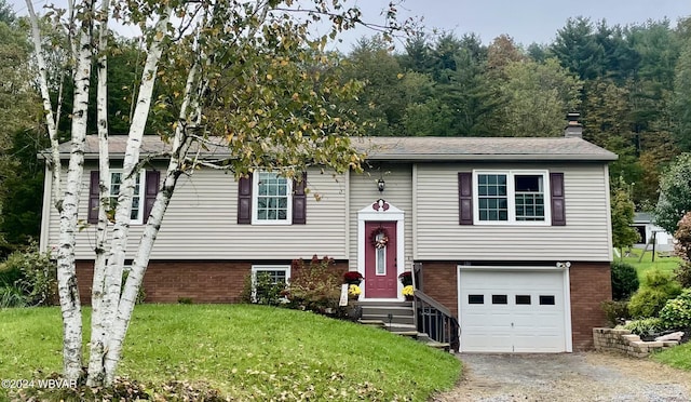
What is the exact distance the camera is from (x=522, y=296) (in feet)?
45.8

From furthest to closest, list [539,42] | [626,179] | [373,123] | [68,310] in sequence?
[539,42]
[626,179]
[373,123]
[68,310]

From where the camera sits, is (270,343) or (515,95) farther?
(515,95)

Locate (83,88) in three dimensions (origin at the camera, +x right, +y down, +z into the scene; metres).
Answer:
(-2.55, -1.10, 5.66)

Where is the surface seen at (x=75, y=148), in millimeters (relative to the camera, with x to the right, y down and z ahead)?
(-2565, -497, 5512)

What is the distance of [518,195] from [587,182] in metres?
1.64

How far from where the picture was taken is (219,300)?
13.5 meters

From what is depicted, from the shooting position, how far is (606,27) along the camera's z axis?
45.0 metres

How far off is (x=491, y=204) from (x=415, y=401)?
746 cm

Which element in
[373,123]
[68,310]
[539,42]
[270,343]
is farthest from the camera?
[539,42]

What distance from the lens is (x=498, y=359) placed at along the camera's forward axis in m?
12.1

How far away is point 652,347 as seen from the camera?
1109cm

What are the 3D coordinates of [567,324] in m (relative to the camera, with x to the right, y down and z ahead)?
(5.22, 2.91, 13.67)

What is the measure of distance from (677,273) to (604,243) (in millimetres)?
1628

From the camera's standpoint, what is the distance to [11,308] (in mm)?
11852

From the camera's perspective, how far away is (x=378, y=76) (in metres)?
38.1

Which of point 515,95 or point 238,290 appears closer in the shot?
point 238,290

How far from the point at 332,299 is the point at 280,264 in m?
2.11

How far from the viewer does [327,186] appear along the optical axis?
13938 millimetres

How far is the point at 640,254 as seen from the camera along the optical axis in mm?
30422

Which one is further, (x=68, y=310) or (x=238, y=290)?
(x=238, y=290)

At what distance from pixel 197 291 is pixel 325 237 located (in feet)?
10.6

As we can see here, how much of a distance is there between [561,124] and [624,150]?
388 cm
